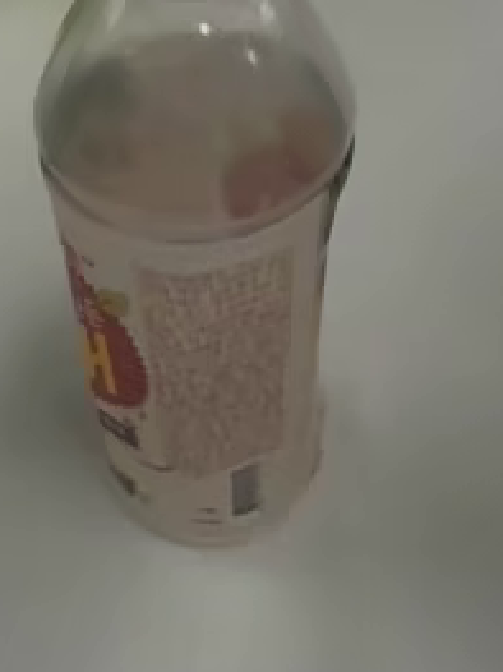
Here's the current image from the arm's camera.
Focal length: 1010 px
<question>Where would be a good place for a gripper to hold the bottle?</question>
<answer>Around the sides of its body</answer>
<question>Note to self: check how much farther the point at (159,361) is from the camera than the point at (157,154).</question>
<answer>Approximately 1.8 inches.</answer>
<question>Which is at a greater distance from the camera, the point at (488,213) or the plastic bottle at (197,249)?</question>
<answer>The point at (488,213).</answer>
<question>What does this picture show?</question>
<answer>A blurry view from above of a clear bottle with a red and yellow design on its label, on a plain pale surface.</answer>
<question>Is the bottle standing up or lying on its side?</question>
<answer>The bottle is standing upright.</answer>
